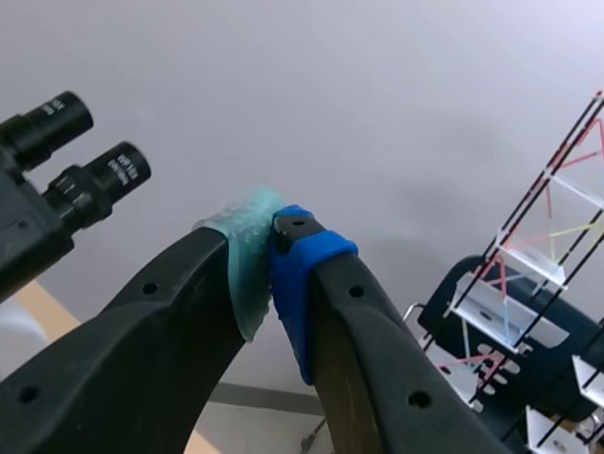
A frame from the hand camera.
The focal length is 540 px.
**Is pixel 466,142 farther from the camera than the eyepieces at 102,175?**
yep

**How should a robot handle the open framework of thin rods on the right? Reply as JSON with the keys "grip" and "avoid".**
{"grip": "light and slow, on a sturdy part of the frame", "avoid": "squeezing or bending the thin rods"}

**Determine whether pixel 48,105 is located at a distance greater than 59 cm from the camera.**
nope

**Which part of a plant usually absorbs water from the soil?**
The roots

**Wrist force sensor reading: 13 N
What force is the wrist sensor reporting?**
13 N

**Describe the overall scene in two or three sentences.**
A dark gripper with its two fingertips together points towards a plain pale wall. Part of a black microscope is on the left, and a frame of thin rods with white plates is on the right. A dark chair sits behind the frame.

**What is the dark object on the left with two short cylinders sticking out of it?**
It is the top part of a microscope.

